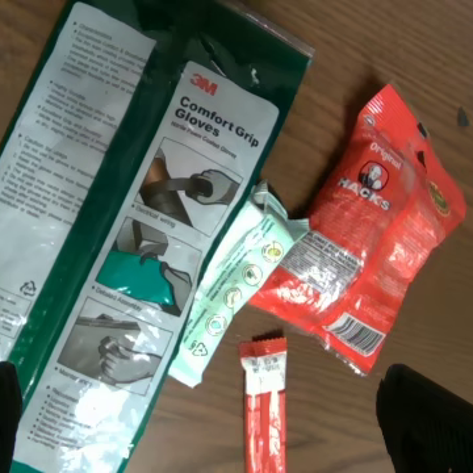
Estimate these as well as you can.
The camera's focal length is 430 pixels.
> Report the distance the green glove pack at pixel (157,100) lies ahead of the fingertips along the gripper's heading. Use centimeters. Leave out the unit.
17.1
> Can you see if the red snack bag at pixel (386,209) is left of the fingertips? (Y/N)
N
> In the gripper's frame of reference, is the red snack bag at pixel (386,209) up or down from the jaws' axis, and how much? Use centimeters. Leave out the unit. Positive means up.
-2.8
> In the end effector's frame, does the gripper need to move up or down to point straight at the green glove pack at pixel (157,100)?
up
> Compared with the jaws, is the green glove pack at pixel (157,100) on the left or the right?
left
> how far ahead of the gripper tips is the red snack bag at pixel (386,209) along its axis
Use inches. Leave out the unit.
6.8
